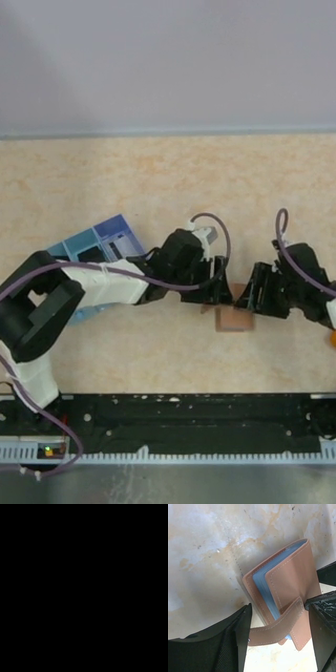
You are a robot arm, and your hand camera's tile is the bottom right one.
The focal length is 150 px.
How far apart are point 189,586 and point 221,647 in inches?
2.78

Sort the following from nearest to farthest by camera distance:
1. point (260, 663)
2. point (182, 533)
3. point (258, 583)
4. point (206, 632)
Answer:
point (206, 632) < point (182, 533) < point (258, 583) < point (260, 663)

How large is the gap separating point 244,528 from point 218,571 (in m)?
0.044

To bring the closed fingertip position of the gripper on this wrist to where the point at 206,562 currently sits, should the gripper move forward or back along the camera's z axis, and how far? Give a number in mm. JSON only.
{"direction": "back", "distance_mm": 18}

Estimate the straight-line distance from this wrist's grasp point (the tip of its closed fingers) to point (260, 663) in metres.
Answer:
0.085

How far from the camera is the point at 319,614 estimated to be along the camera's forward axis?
10.4cm

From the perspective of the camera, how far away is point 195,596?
132mm

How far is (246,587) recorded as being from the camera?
146mm

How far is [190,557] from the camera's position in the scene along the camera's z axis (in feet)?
0.405

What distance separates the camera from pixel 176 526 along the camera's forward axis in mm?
115

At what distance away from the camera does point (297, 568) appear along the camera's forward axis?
138mm

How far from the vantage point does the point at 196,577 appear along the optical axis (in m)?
0.129

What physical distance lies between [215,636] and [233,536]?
8.8cm

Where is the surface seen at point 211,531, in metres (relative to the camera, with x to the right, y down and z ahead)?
(-0.030, -0.044, 0.125)

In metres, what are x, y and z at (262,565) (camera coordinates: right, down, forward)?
(0.010, -0.022, 0.148)

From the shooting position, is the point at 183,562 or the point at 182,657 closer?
the point at 182,657

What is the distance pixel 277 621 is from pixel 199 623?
2.67 inches

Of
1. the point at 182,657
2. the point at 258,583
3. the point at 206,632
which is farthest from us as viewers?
the point at 258,583

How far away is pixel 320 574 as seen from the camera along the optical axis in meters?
0.177

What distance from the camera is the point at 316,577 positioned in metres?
0.160

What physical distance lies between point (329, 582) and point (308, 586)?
4.6 centimetres

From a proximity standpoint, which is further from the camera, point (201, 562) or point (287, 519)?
point (287, 519)

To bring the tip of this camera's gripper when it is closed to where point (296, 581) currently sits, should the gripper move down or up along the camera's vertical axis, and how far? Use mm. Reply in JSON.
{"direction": "up", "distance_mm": 26}

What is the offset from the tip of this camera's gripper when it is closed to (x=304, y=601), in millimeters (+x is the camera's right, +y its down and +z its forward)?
(27, -5, 5)

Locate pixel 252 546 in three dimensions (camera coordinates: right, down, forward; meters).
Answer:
(0.001, -0.038, 0.143)

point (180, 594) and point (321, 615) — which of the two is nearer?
point (321, 615)

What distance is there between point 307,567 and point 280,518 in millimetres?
56
